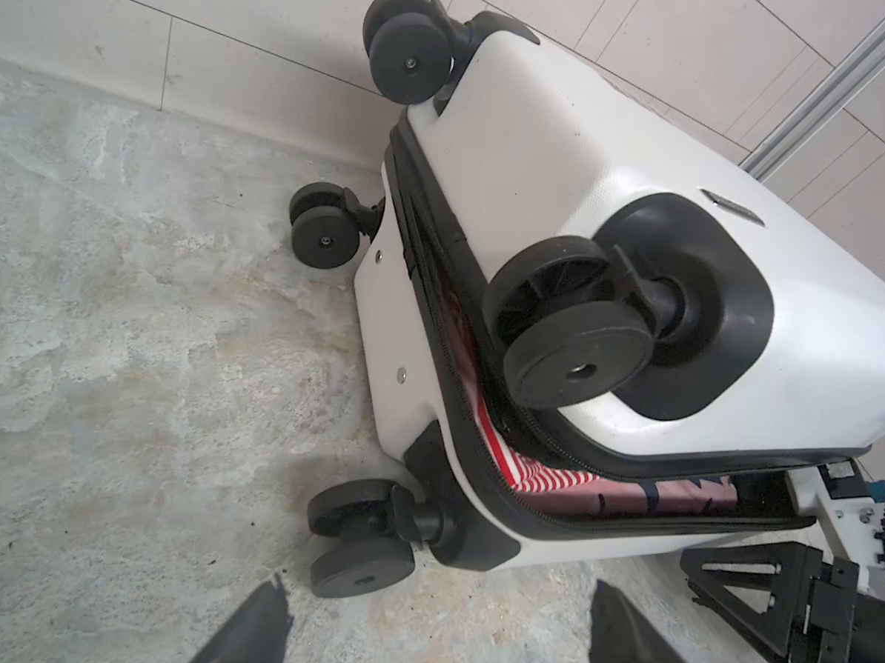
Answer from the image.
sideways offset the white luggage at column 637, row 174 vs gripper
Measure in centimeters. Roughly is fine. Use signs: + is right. 8
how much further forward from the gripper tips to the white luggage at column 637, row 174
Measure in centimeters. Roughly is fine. 14
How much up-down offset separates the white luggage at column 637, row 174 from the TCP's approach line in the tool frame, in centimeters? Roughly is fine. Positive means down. -5
